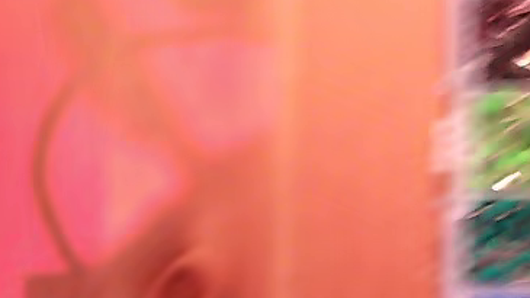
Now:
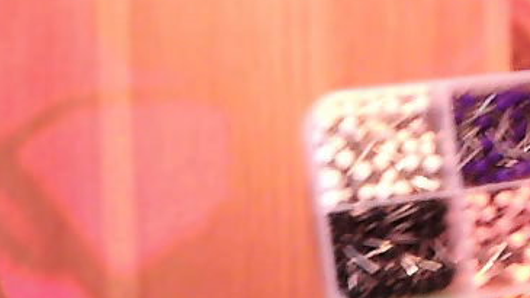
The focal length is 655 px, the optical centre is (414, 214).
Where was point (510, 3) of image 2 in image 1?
out of view
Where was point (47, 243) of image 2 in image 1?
[218, 28]
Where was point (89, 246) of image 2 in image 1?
[254, 34]
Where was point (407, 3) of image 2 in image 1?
out of view
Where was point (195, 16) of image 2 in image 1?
out of view
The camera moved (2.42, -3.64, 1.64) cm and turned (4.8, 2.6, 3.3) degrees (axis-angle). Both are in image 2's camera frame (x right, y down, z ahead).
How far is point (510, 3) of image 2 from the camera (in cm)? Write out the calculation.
Match in image 1: out of view, so can't triangulate
Depth ≈ 17.0 cm
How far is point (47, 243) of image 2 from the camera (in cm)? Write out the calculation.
Match in image 1: (218, 28)
Lens distortion: small
With the camera's turn undone = (218, 28) rotated by (-4.8, -2.6, -3.3) degrees = (180, 96)
Disparity in y = 96 - 243 = -147 px
Pixels from centre = 96 - 214 = -118 px
Depth = (focal length * move down - pixels from centre * move ahead) / disparity = (655 * (-3.64) - (-118) * 1.64) / (-147) = (-2384.2 - (-193.52)) / (-147) = -2190.68 / (-147) = 14.9 cm
